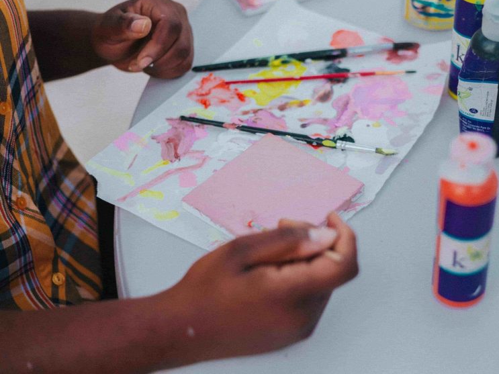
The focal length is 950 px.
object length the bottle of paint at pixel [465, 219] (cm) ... 12.7
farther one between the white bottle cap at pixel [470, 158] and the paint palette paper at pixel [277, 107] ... paint palette paper
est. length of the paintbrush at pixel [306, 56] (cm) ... 23.6
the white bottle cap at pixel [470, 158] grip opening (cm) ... 3.6
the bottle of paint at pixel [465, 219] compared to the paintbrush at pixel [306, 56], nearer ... bottle of paint
